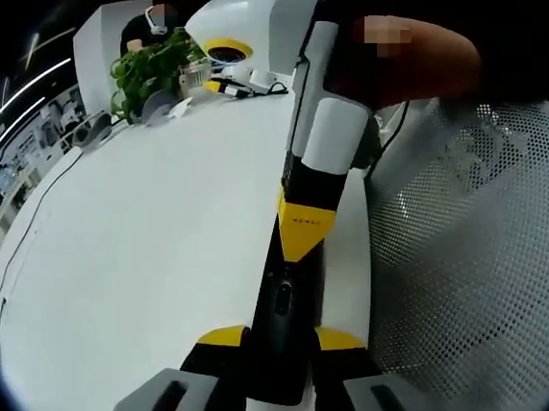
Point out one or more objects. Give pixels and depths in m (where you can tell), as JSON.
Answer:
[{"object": "mesh chair", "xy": [473, 268]}, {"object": "black remote", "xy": [286, 316], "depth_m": 0.103}, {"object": "white tabletop", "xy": [137, 258], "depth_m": 0.155}]

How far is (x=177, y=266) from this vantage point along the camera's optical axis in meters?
0.150

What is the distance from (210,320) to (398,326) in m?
0.129

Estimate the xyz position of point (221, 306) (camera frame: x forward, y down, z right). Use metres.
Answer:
(0.126, 0.070, -0.038)

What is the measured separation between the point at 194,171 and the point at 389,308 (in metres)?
0.258

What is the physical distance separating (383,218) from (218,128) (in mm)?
317

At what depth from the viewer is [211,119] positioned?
1.305 feet

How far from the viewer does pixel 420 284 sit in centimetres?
9.8

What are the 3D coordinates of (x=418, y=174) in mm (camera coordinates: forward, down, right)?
(135, -29, 117)

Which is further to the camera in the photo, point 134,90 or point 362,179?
point 134,90

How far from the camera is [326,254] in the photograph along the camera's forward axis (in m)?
0.155

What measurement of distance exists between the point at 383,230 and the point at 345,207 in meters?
0.045

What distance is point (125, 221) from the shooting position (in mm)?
191

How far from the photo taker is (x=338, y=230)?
0.171 m

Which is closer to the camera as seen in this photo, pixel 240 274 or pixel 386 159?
pixel 240 274

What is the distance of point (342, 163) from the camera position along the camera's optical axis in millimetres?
88

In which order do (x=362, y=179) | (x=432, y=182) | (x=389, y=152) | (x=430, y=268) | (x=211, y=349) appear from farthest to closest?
1. (x=362, y=179)
2. (x=389, y=152)
3. (x=432, y=182)
4. (x=430, y=268)
5. (x=211, y=349)

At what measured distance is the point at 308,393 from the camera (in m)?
0.076
